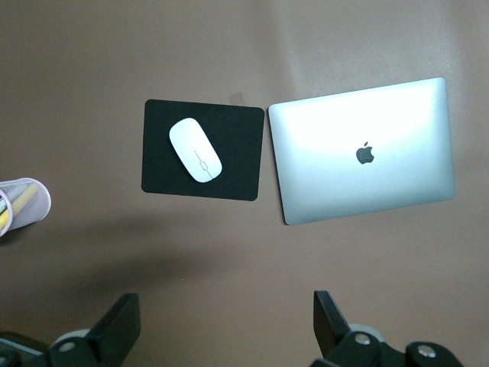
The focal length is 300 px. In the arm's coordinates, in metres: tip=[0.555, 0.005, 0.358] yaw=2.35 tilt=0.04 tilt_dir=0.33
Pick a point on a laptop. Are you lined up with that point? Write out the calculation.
Laptop: pixel (361, 152)
Spot straight below the gripper: (245, 196)
Offset right in the image ≈ 0.201 m
Offset up in the image ≈ 0.073 m
Image right, in the arm's axes = (cos(yaw), sin(yaw)) = (cos(2.35), sin(2.35)) = (-0.703, 0.711)
Image up, in the arm's axes = (-sin(yaw), cos(yaw)) = (-0.711, -0.703)
Move = offset right * image right + offset up * image up = 0.201 * (-0.703, 0.711) + 0.073 * (-0.711, -0.703) = (-0.193, 0.092) m
Target = tip + move = (0.555, 0.005) + (-0.193, 0.092) = (0.362, 0.097) m
Length of the move = sqrt((-0.193)^2 + 0.092^2) = 0.214 m
Lined up (within 0.02 m)? 0.214 >= 0.02, so no
